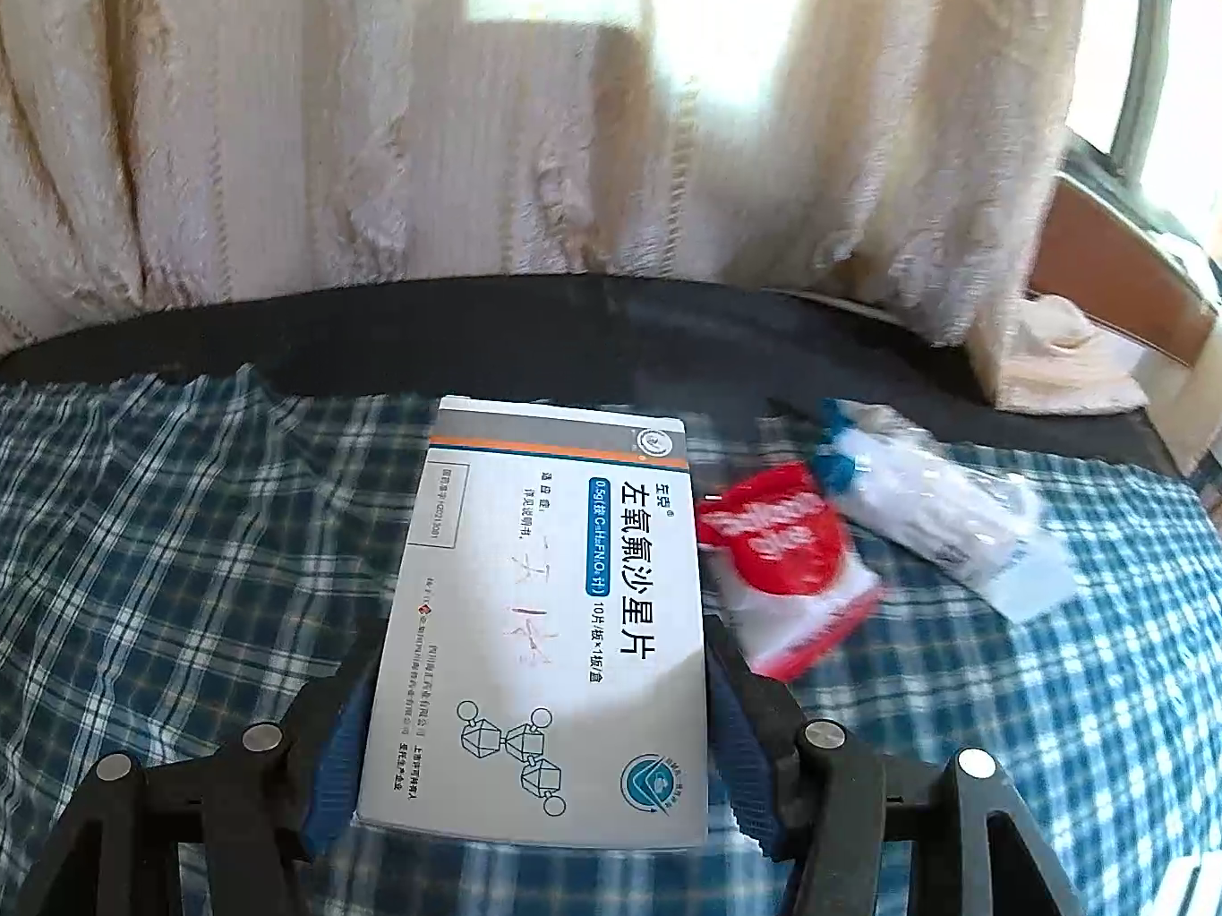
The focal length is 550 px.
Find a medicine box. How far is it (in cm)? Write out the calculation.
Pixel: (544, 624)
Opposite edges: (390, 610), (703, 642)
Size in pixels = √((703 - 390)² + (642 - 610)²) = 315 px
True size ≈ 6.2 cm
Depth = focal length × true size / size in pixels = 550 × 6.2 / 315 = 10.8 cm
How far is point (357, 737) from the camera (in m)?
0.09
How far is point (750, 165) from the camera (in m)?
0.22
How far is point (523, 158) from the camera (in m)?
0.26
